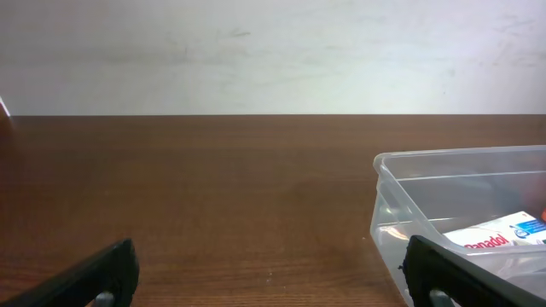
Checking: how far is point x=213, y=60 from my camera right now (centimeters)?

Close to 57.5cm.

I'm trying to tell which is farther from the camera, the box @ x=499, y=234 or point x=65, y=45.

Looks like point x=65, y=45.

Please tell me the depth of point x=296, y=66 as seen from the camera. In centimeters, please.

About 58.2cm.

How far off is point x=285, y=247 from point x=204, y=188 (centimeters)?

About 15.4cm.

